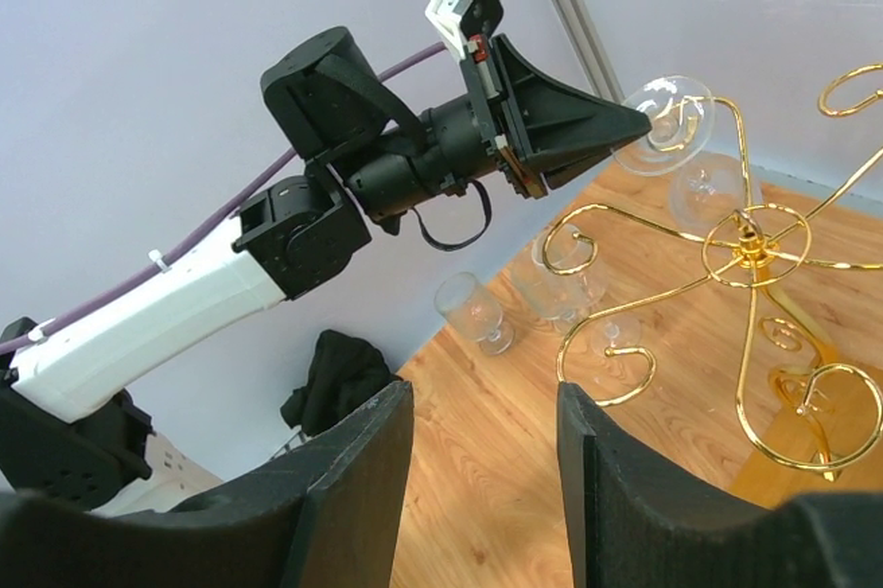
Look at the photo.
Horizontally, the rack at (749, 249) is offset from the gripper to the right.
